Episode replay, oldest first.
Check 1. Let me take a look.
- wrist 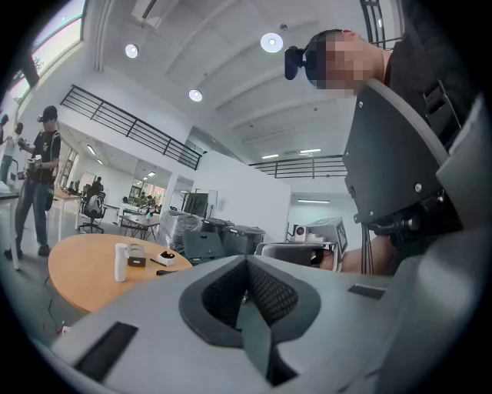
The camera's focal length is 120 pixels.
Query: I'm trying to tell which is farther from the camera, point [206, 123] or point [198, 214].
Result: Point [206, 123]
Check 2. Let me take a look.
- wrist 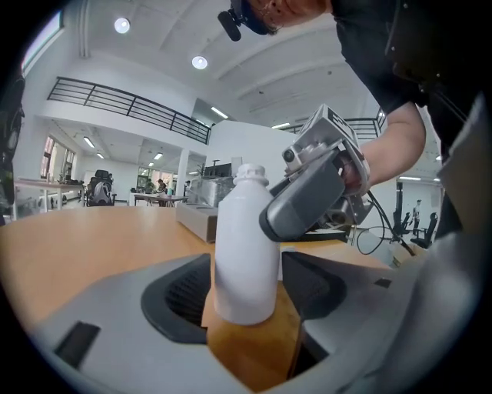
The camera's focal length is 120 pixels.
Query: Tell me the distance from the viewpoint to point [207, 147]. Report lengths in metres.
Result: Roughly 5.88 m
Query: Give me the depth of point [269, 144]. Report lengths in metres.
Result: Roughly 3.67 m
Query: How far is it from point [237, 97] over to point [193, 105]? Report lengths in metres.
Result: Roughly 3.33 m
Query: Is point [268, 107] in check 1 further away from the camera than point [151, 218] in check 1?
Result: Yes
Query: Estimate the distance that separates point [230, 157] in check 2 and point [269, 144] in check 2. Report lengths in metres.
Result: Roughly 1.83 m
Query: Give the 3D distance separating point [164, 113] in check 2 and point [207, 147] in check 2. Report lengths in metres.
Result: Roughly 2.71 m
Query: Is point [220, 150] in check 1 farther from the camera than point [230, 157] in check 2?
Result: Yes
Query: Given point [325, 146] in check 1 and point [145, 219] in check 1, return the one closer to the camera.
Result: Point [145, 219] in check 1
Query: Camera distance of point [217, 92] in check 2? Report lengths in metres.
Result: Roughly 5.77 m
